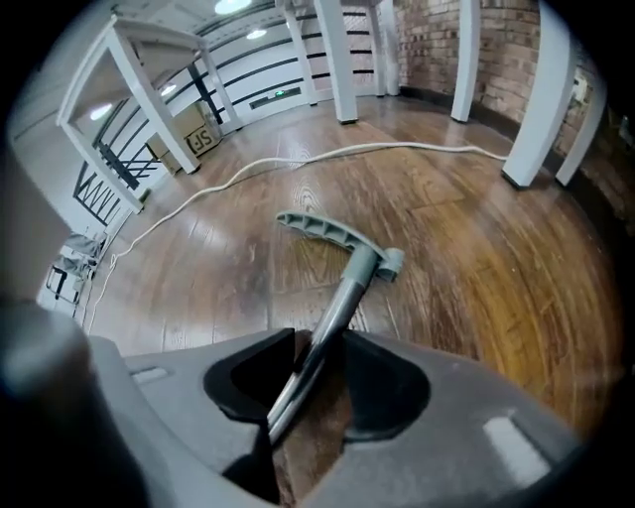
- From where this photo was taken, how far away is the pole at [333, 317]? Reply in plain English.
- Depth: 0.103 metres.
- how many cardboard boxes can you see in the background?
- there's one cardboard box.
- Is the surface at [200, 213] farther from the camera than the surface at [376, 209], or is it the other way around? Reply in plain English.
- The surface at [200, 213] is the farther one.
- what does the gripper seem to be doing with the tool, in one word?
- holding
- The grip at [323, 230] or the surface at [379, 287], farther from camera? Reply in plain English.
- The farther one is the grip at [323, 230].
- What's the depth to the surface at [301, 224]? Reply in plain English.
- 0.147 metres from the camera.
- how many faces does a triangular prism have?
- a triangular prism has five faces.
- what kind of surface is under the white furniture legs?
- a shiny brown wooden floor
